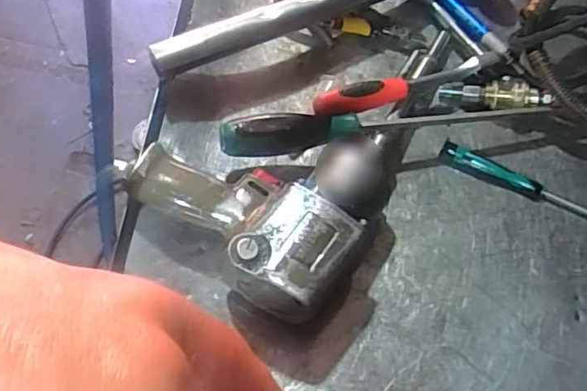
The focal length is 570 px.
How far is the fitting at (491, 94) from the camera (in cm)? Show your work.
Edge pixels: (431, 105), (551, 95)
True size ≈ 11.2 cm
Size in the image = √((551 − 431)² + (105 − 95)²) = 120 px
Depth = focal length × true size / size in the image = 570 × 11.2 / 120 = 53.2 cm
